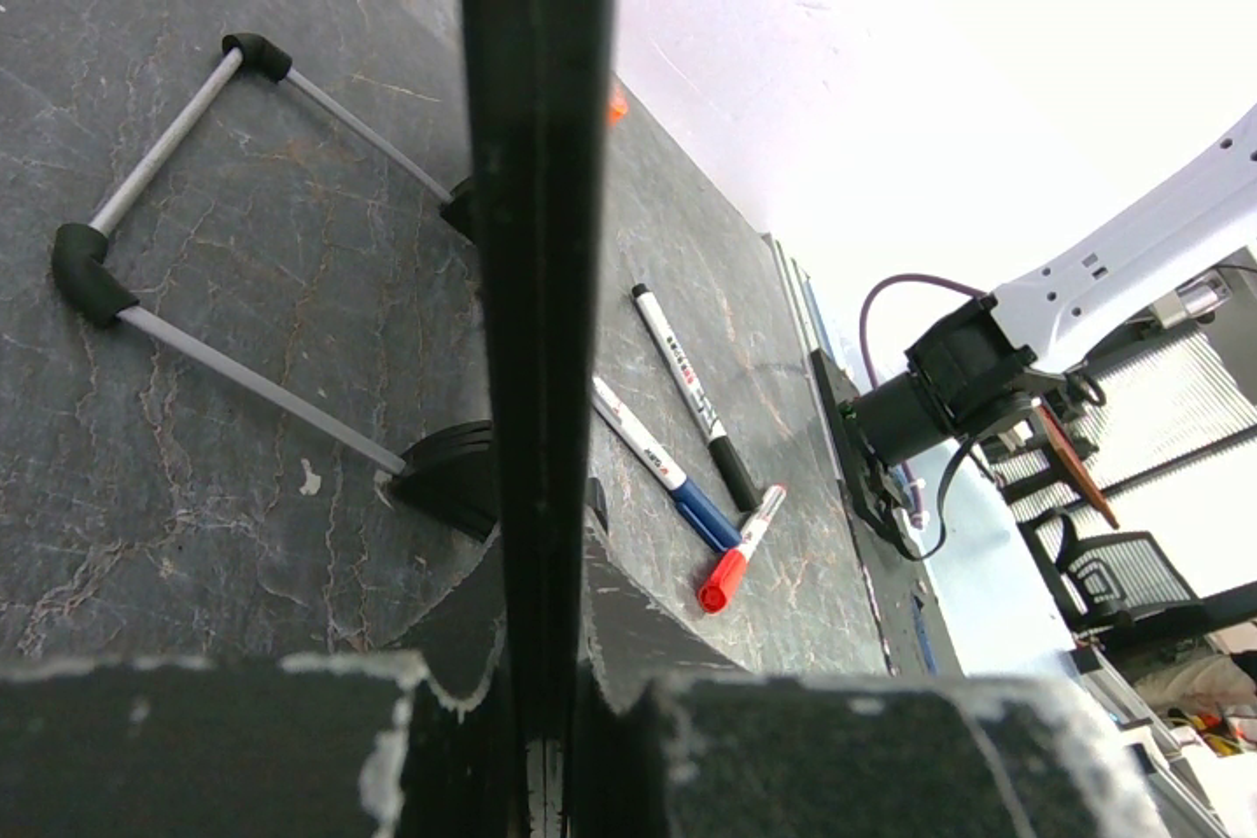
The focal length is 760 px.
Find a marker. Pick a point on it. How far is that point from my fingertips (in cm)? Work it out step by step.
Where the fingertips would meet: at (548, 516), depth ≈ 14.9 cm
Marker: at (729, 464), depth ≈ 39.8 cm
Ahead = object depth − fingertip depth = 39.8 − 14.9 = 24.9 cm
Right of the fingertips ≈ 9.1 cm
Down from the fingertips ≈ 0.3 cm
Total distance = √(ahead² + right² + down²) = √(24.9² + 9.1² + 0.3²) = 26.5 cm
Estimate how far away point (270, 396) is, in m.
0.206
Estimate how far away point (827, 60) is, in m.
0.711
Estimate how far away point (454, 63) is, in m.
0.423
